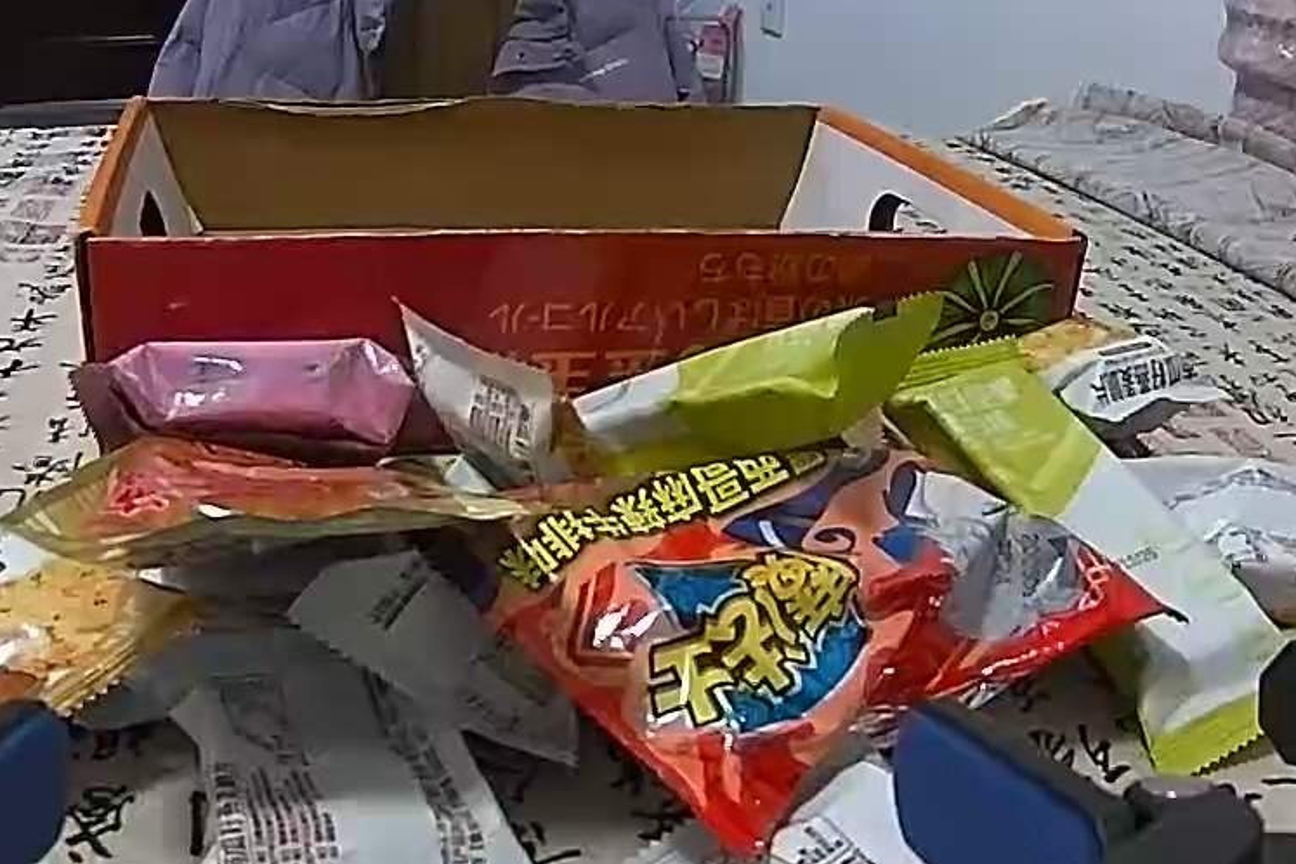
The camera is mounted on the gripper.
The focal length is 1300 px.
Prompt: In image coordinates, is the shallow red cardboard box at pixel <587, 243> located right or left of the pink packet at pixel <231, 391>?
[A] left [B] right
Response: B

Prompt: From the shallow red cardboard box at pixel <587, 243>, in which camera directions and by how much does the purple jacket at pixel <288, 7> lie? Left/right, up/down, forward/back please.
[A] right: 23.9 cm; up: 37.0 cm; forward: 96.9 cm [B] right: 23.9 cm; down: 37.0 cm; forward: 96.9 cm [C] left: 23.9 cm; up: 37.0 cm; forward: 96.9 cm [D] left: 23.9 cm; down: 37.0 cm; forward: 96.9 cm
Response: C

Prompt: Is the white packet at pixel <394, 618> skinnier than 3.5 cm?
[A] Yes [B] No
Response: A

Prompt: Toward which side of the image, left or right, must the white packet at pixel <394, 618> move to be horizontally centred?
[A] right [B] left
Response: A

